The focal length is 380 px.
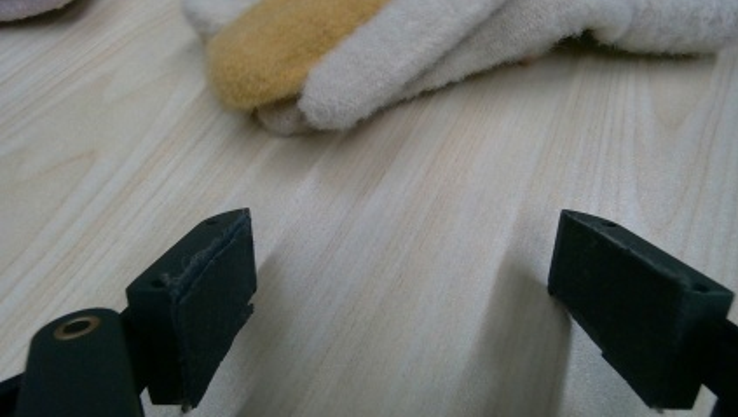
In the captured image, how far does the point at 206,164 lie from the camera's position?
4.79 inches

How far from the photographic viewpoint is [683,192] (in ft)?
0.386

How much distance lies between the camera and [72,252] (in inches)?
4.23

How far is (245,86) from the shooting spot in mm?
112

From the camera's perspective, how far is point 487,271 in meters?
0.105

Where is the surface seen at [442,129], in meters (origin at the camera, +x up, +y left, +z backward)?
(0.027, -0.025, -0.129)

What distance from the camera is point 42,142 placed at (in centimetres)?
12.6

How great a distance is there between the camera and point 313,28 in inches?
4.39

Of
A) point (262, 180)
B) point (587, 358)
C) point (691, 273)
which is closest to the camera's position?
point (691, 273)

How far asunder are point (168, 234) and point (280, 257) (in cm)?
3.4

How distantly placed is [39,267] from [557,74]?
0.181 metres

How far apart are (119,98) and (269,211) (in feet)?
0.247

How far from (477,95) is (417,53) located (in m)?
0.036

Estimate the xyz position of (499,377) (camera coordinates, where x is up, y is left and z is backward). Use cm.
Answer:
(-4.2, -3.2, -9.2)

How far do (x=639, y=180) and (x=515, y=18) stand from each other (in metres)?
0.065

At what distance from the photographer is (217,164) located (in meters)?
0.122

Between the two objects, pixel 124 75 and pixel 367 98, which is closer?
pixel 367 98

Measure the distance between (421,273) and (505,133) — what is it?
0.193 feet

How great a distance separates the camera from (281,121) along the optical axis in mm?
124

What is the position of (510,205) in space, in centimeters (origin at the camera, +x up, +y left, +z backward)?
(0.1, -4.3, -11.5)

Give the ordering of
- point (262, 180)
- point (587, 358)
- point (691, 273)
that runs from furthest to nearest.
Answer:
point (262, 180) > point (587, 358) > point (691, 273)

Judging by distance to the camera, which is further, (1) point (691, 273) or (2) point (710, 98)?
(2) point (710, 98)

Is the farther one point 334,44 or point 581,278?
point 334,44
